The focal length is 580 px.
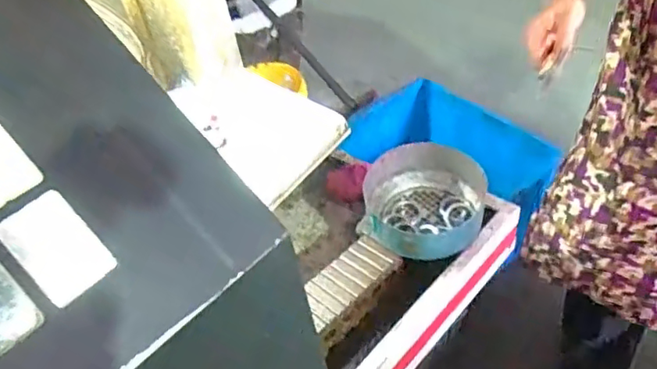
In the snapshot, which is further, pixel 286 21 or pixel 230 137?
pixel 286 21

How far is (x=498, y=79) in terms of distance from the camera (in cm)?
221.1

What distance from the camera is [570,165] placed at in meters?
1.149

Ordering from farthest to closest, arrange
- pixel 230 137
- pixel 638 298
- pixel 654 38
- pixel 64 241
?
1. pixel 638 298
2. pixel 230 137
3. pixel 654 38
4. pixel 64 241

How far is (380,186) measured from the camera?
100.1cm

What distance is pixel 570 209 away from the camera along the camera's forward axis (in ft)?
3.772

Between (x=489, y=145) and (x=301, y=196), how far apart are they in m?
0.937

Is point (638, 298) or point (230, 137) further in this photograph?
point (638, 298)

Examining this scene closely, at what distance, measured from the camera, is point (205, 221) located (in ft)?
1.654

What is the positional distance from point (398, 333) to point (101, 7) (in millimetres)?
936

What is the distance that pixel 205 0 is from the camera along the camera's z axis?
1.168 m

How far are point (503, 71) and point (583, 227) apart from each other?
118.3cm

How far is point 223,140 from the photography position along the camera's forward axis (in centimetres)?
102.3

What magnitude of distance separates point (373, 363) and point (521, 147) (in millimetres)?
1191

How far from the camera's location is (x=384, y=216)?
0.978m

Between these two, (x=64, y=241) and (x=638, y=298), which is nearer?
(x=64, y=241)

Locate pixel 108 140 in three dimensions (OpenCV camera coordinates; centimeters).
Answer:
(-18.5, -3.7, 48.9)

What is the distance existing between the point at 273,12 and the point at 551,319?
141.9 centimetres

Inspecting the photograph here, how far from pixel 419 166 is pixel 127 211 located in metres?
0.655

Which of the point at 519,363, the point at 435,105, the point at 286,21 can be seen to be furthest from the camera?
the point at 286,21

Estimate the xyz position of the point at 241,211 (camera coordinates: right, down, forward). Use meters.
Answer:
(-0.078, 0.024, 0.522)

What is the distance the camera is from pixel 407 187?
1023mm

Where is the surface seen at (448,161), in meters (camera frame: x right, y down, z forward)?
(0.213, -0.041, 1.038)
